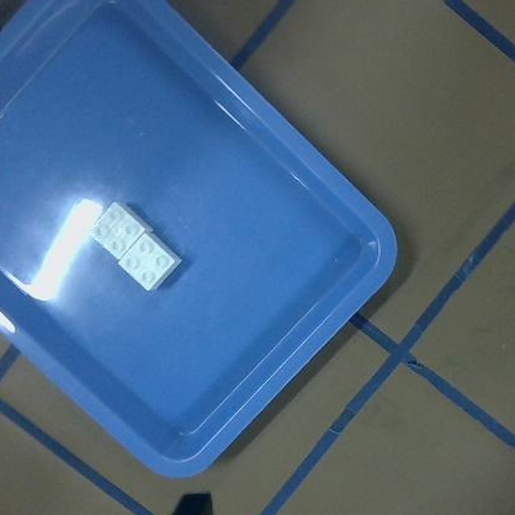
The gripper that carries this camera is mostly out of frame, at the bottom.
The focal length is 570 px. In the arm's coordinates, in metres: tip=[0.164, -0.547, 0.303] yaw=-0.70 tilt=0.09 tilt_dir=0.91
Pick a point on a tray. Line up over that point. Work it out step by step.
Tray: pixel (264, 149)
Where the gripper would land: (359, 359)
Error right in the picture ≈ -0.071 m
Error up in the picture ≈ 0.169 m
Picture right, in the arm's axes = (cos(yaw), sin(yaw)) = (cos(-0.70), sin(-0.70)) = (0.765, -0.644)
Picture up, in the arm's axes = (-sin(yaw), cos(yaw)) = (0.644, 0.765)
Move = error right * picture right + error up * picture up = -0.071 * (0.765, -0.644) + 0.169 * (0.644, 0.765) = (0.055, 0.175) m
Goal = tip + move = (0.164, -0.547) + (0.055, 0.175) = (0.219, -0.372) m
Length of the move = sqrt(0.055^2 + 0.175^2) = 0.183 m
Lined up before the move (within 0.02 m)? 0.183 >= 0.02, so no
